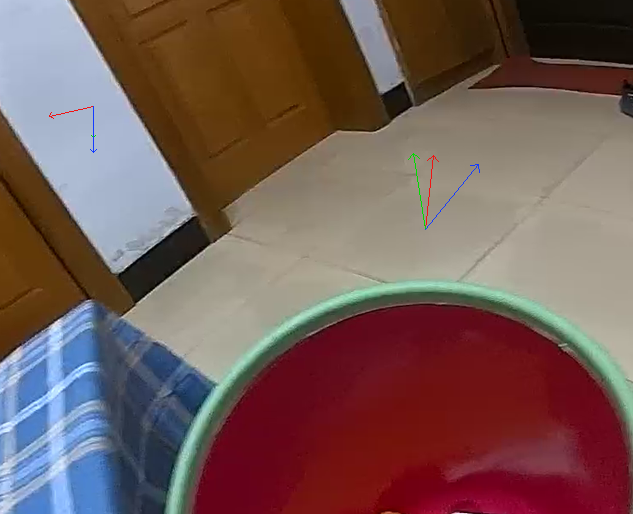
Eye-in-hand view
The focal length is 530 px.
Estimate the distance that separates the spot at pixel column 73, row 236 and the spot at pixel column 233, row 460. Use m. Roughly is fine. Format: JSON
{"answer_m": 1.5}
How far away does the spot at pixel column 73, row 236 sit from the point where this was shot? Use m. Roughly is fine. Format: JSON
{"answer_m": 1.6}
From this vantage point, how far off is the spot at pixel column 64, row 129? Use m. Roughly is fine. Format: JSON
{"answer_m": 1.5}
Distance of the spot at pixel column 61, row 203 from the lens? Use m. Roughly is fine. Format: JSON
{"answer_m": 1.5}
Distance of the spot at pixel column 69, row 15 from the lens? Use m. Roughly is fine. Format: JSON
{"answer_m": 1.4}
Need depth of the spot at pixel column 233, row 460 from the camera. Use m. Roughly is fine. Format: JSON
{"answer_m": 0.3}
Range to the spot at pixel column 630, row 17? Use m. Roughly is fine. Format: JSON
{"answer_m": 1.9}
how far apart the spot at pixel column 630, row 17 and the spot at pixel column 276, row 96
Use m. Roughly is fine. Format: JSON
{"answer_m": 1.7}
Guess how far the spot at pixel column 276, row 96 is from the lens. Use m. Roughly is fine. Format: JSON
{"answer_m": 2.2}
